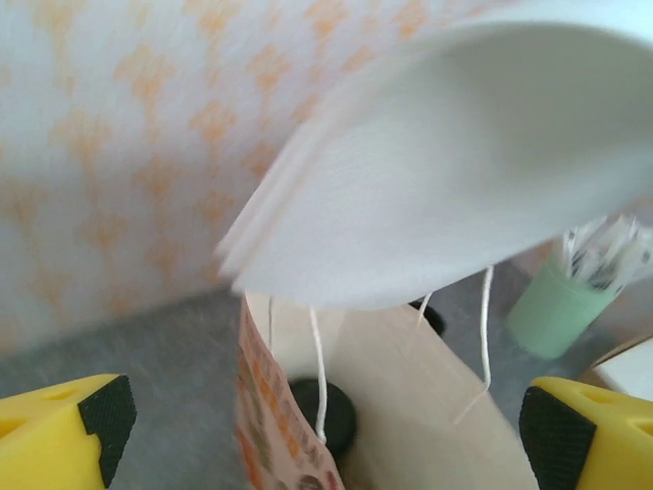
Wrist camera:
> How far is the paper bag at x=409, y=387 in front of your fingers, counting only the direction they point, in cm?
18.9cm.
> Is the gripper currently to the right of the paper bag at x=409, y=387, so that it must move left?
Nope.
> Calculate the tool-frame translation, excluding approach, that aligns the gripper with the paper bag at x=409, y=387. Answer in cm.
7.2cm to the right, 18.8cm down.
